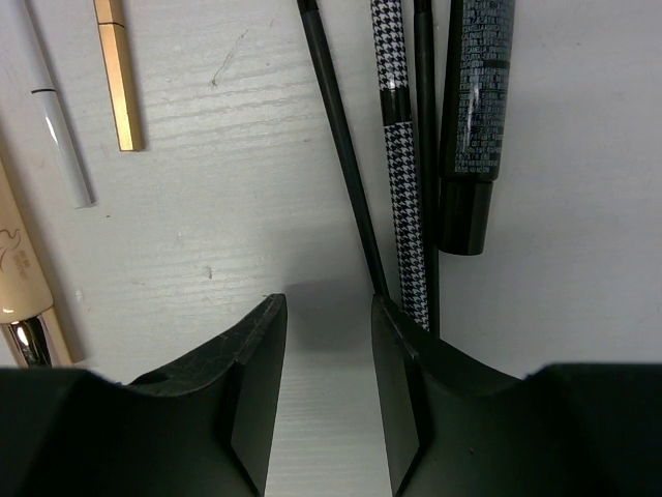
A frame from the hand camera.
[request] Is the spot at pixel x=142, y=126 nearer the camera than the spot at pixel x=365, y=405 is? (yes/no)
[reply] Yes
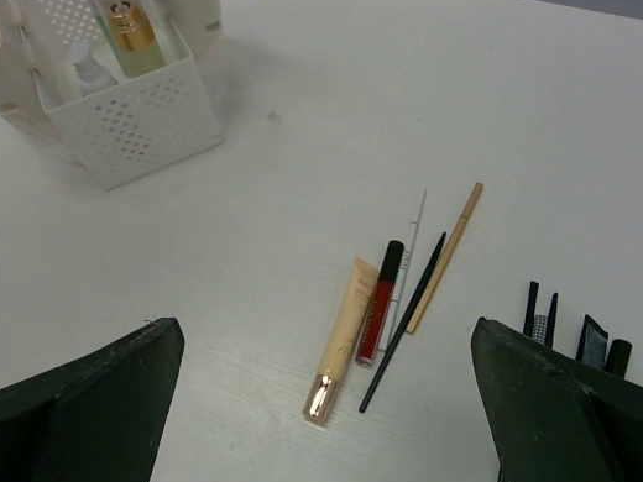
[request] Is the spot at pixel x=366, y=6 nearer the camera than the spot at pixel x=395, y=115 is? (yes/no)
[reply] No
